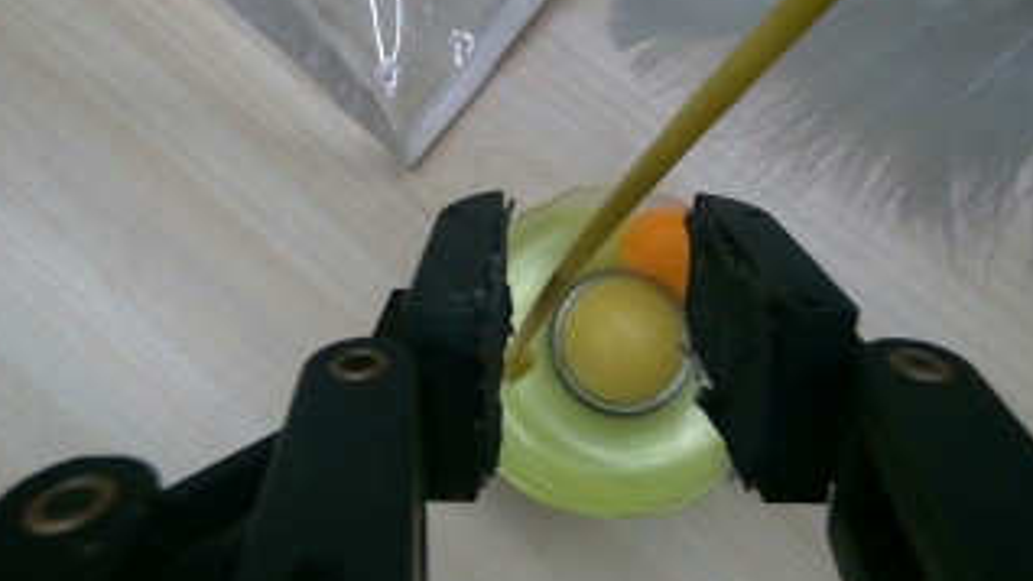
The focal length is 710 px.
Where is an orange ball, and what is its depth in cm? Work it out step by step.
Pixel: (657, 248)
Opposite edges: (656, 209), (656, 280)
Apparent span = 280 - 209 = 71 px
Real span: about 1.9 cm
Depth = focal length * real span / apparent span = 710 * 1.9 / 71 = 19.0 cm
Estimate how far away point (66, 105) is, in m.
0.242
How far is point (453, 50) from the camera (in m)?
0.246
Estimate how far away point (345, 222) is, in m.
0.238
